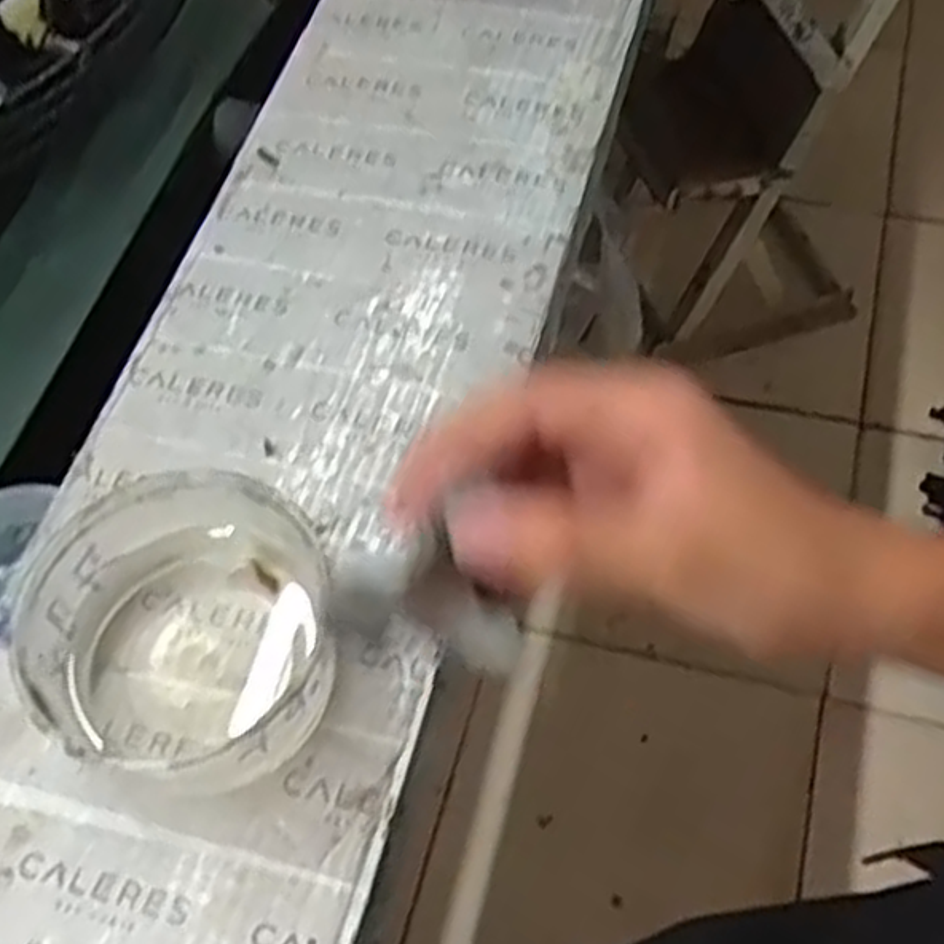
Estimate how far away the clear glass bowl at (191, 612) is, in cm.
44.5
